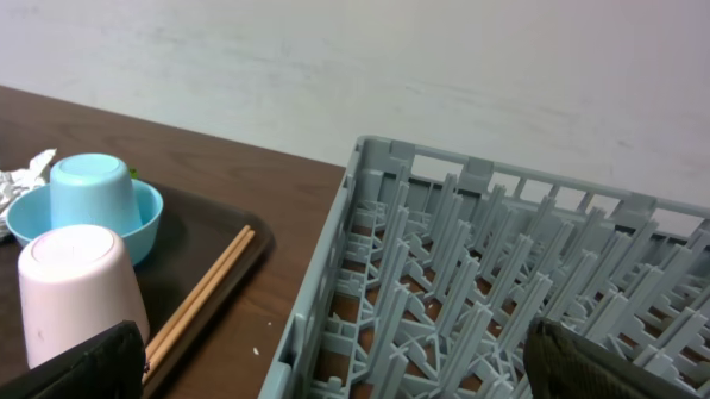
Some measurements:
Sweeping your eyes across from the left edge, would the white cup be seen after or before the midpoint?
before
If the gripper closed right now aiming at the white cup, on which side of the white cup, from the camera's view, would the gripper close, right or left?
right
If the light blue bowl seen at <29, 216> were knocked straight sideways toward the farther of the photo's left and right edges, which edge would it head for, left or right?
right
